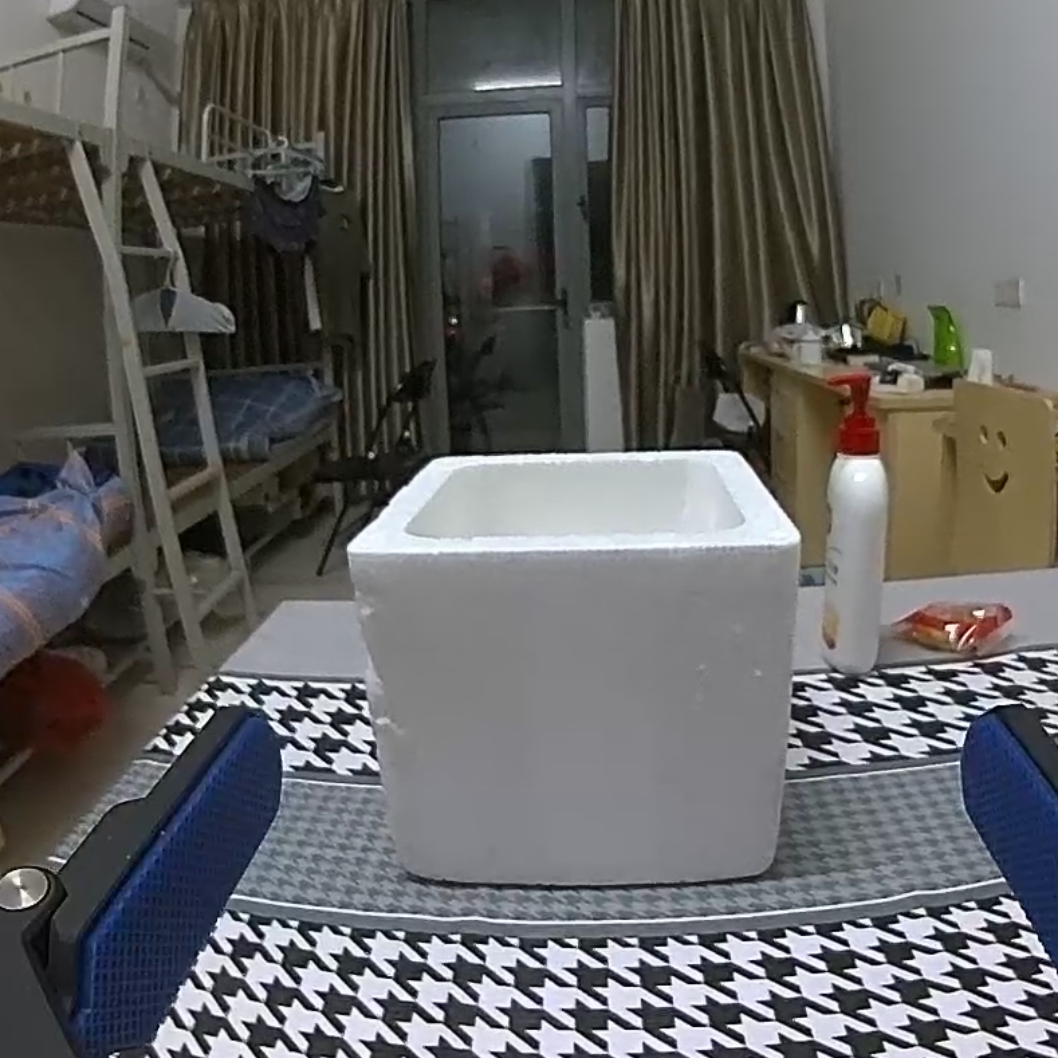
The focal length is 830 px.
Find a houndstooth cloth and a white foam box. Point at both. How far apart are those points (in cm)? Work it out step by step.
Houndstooth cloth: pixel (614, 1014), depth ≈ 26.0 cm
White foam box: pixel (581, 665), depth ≈ 31.0 cm
Offset across the image ≈ 12.8 cm
Depth offset = 31.0 - 26.0 = 5.0 cm
Straight-line distance = √(offset across the image² + depth offset²) = √(12.8² + 5.0²) = 13.7 cm
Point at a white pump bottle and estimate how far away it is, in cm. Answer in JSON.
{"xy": [852, 538], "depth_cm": 51.6}
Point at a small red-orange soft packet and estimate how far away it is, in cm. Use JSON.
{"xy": [952, 625], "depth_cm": 55.5}
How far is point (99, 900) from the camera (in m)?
0.065
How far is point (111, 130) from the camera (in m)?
1.672
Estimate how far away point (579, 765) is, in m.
0.319
